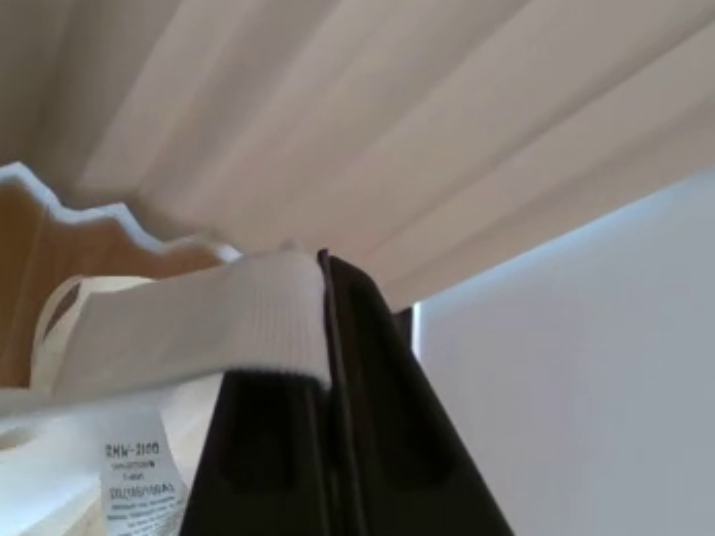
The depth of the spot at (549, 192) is 119.8 centimetres.
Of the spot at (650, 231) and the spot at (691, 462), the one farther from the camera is the spot at (650, 231).
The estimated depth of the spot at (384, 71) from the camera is 96.5 centimetres.
